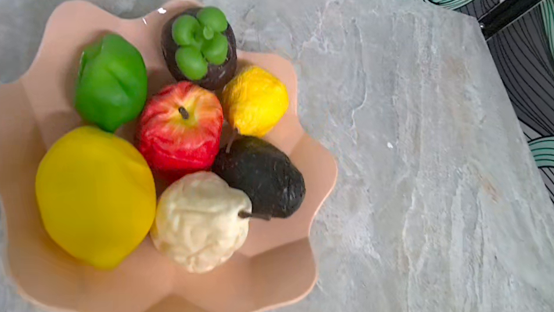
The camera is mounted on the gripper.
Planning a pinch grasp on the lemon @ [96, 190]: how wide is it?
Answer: The lemon @ [96, 190]: about 7.5 cm.
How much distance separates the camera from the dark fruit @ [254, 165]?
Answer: About 29.3 cm.
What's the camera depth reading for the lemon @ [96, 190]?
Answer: Close to 22.8 cm.
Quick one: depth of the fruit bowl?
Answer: It's about 26.2 cm away.
